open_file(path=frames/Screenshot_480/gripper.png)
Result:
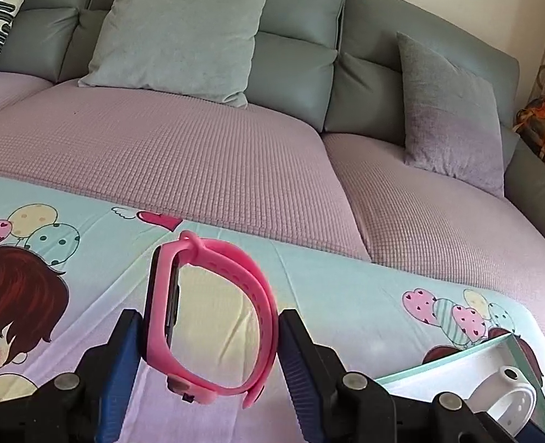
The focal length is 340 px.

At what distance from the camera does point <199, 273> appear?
Approximately 321 mm
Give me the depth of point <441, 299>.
Approximately 401 mm
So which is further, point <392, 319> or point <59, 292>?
Point <392, 319>
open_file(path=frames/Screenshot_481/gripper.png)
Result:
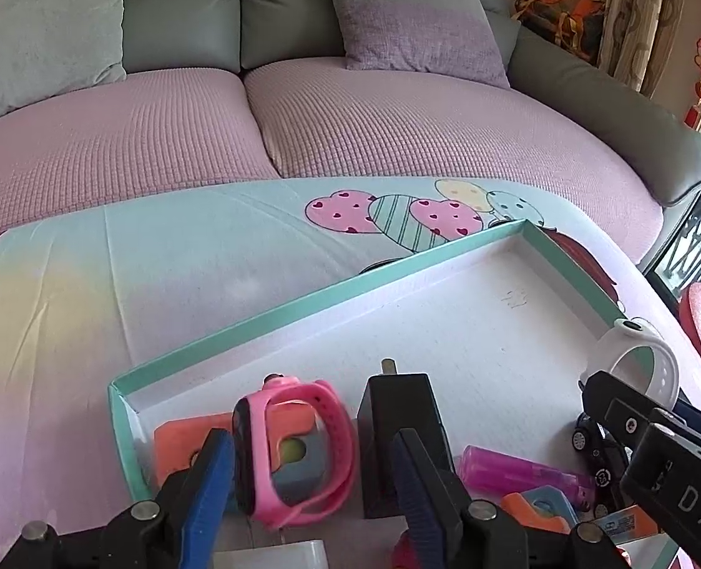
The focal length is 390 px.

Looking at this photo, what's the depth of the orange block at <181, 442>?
Approximately 134 mm
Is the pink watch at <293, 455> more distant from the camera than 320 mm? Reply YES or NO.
NO
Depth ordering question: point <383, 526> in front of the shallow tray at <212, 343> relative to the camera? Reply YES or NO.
YES
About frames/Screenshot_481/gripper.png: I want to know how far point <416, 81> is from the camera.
Approximately 613 mm
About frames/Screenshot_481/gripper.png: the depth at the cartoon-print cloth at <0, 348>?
Approximately 162 mm
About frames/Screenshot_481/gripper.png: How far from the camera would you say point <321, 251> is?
Approximately 254 mm
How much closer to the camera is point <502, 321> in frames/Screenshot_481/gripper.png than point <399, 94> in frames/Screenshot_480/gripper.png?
648 mm
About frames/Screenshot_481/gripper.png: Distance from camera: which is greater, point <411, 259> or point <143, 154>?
Point <143, 154>
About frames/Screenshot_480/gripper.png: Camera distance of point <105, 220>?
Approximately 339 mm
